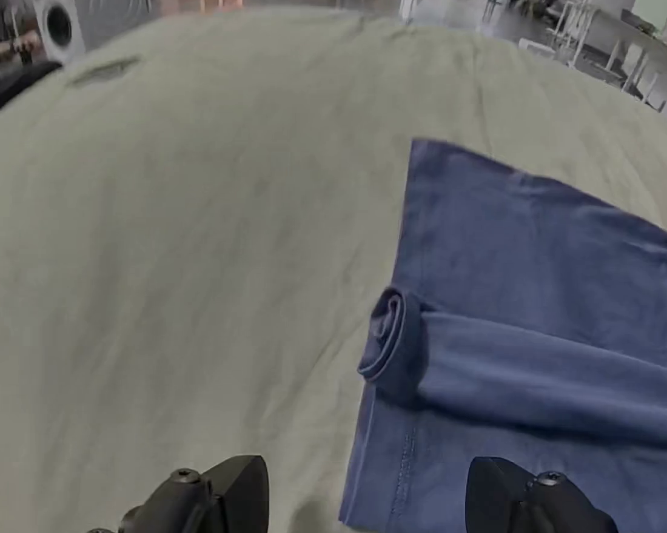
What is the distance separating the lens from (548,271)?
195 mm

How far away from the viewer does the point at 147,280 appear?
0.186m

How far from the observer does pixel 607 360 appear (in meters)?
0.136

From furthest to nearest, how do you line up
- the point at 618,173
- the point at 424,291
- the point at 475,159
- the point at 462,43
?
the point at 462,43
the point at 618,173
the point at 475,159
the point at 424,291

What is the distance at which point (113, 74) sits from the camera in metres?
0.448

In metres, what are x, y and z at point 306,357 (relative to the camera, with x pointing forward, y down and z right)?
(0.159, 0.043, -0.013)

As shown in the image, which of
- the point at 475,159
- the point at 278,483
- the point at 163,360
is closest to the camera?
the point at 278,483

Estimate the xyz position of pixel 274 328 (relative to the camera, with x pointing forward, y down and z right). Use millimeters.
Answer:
(168, 30, -30)

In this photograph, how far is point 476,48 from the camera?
1.857 ft

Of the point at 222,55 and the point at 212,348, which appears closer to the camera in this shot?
the point at 212,348

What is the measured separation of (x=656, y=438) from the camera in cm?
11.3

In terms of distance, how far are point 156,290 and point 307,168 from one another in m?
0.138

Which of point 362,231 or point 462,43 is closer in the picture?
point 362,231

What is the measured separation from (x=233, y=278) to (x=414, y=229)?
0.113 m

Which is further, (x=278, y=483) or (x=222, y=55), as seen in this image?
(x=222, y=55)

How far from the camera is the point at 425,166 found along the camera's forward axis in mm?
260

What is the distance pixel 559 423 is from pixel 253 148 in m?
0.281

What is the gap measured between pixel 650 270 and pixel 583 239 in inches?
2.96

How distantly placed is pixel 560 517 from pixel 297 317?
0.143 metres

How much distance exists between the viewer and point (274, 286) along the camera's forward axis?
0.185 m

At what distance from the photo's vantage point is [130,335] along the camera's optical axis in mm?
164

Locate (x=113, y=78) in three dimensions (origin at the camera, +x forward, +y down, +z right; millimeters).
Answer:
(434, -307, -352)

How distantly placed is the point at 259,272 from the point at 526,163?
25.7 centimetres
